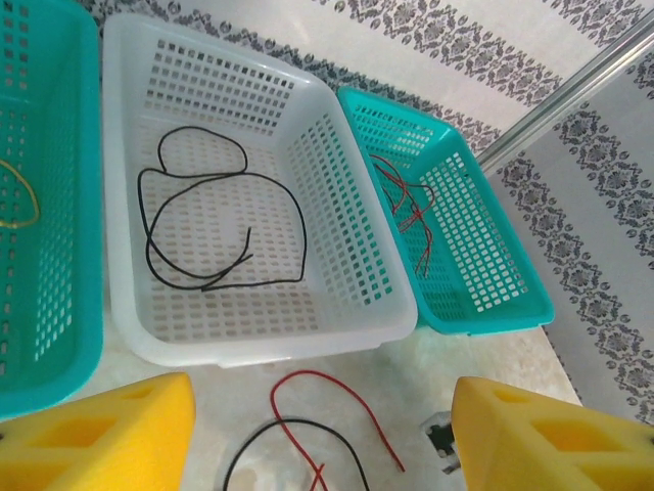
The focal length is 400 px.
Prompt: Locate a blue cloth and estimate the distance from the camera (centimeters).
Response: not in view

Prompt: How far is the white basket at (255, 353) from where the picture was taken, in centimeters? Just the number.
Response: 27.4

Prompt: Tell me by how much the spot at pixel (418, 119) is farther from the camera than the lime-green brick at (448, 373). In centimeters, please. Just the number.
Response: not found

Prompt: Is the camera more than 45cm away from the spot at pixel (99, 49)?
Response: no

